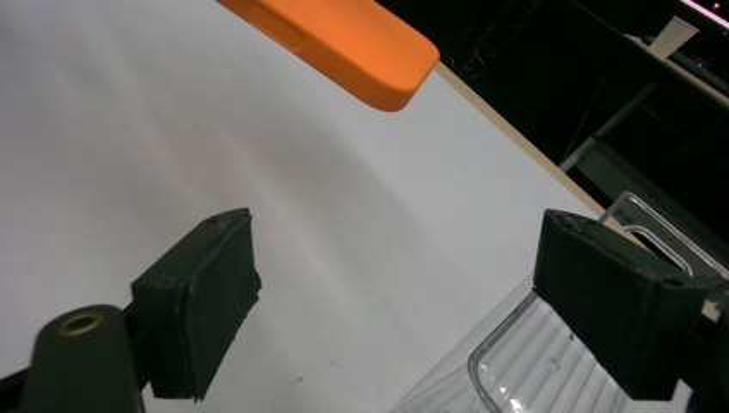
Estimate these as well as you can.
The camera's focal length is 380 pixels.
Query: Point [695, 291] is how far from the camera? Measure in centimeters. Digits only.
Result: 6.2
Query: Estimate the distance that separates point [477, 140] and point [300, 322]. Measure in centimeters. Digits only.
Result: 30.6
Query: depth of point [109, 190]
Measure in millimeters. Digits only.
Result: 194
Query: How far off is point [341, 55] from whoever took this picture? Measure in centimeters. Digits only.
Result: 12.6
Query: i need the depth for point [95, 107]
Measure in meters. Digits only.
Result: 0.225
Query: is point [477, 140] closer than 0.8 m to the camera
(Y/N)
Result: Y
